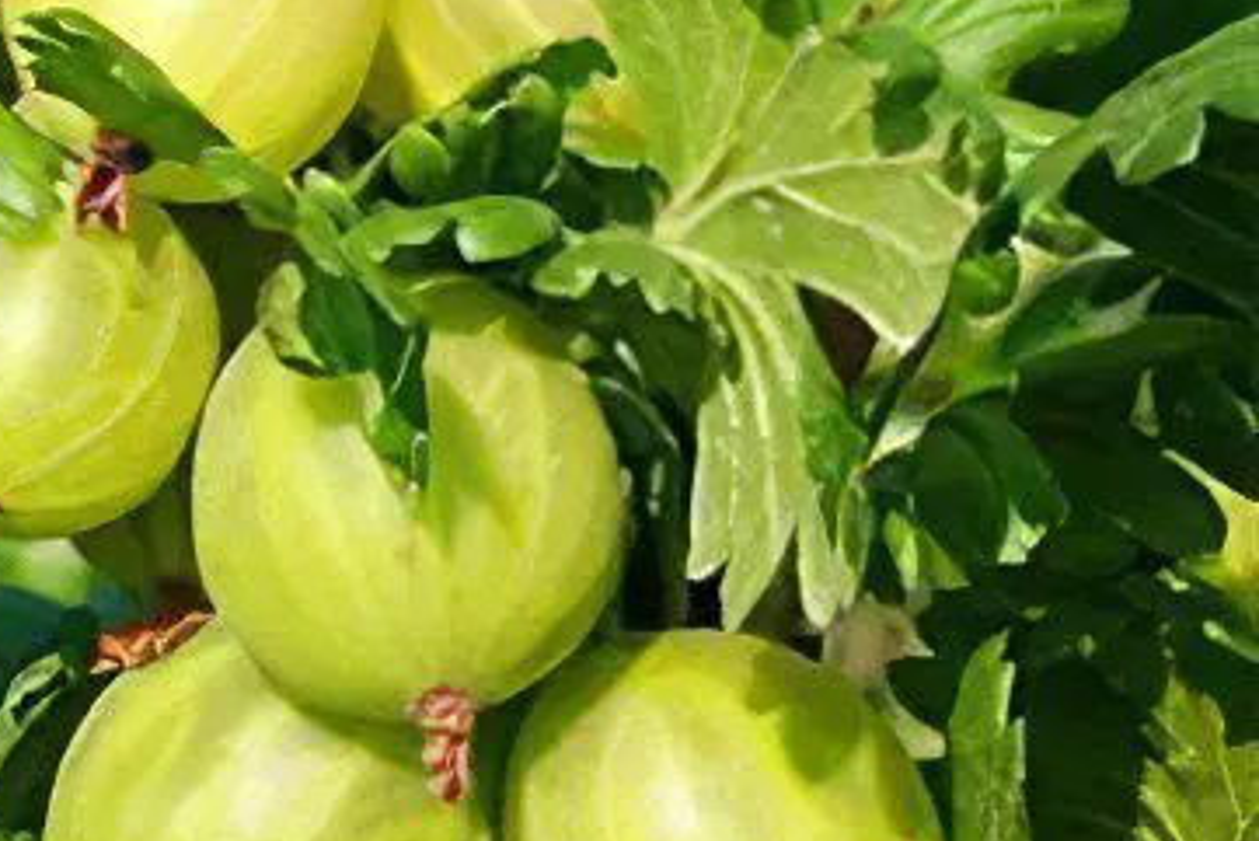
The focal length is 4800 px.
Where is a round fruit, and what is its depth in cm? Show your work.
Location: (402, 549)
Endpoints: (207, 588), (615, 458)
Size in the image = √((615 − 207)² + (588 − 458)²) = 428 px
Physical size ≈ 2.2 cm
Distance from the camera = focal length × physical size ÷ size in the image = 4800 × 2.2 ÷ 428 = 24.7 cm
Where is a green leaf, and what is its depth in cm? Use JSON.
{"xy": [751, 214], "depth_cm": 24.6}
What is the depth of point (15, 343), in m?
0.26
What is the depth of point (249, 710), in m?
0.26
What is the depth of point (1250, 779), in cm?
26.7
